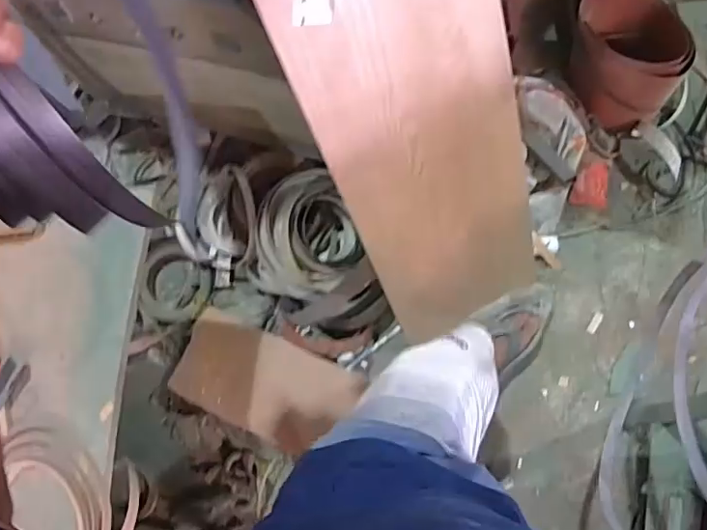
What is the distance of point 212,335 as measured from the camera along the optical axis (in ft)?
4.655

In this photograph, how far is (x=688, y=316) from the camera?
0.678 meters

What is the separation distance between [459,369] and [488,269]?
58.4cm

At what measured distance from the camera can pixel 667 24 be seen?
1221 mm

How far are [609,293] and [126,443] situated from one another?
4.234 feet

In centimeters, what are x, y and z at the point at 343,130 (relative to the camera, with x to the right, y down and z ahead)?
(-1.6, -20.9, 91.5)

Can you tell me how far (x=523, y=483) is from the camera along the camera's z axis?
1284 mm

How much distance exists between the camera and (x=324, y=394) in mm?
1272

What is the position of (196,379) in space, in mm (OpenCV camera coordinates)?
(-377, 278, 1385)

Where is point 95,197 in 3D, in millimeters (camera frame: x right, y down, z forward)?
(-167, -42, 358)

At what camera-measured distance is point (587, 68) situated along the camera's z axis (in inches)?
57.55

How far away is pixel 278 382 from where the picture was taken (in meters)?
1.314

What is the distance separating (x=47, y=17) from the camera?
1.215 m

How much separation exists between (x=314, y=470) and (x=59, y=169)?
15.36 inches

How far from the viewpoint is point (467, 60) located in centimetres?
89.8
